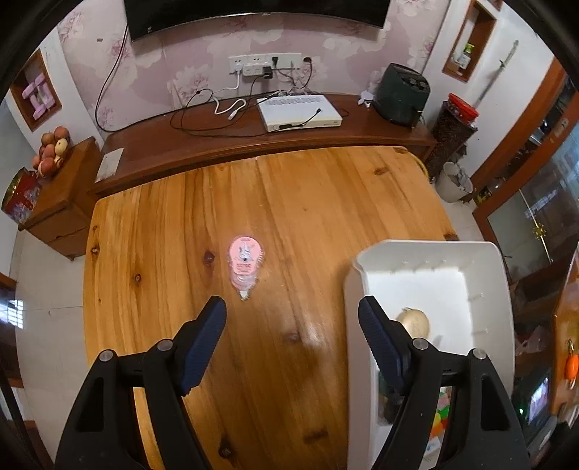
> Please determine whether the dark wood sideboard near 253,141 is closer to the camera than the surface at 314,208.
No.
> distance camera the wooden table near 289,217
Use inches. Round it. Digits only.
12
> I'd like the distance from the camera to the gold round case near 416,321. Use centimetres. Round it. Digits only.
24
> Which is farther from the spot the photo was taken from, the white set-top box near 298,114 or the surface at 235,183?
white set-top box near 298,114
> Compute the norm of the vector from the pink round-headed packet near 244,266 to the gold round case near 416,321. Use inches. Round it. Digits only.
9
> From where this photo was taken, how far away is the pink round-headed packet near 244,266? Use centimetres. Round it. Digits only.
26
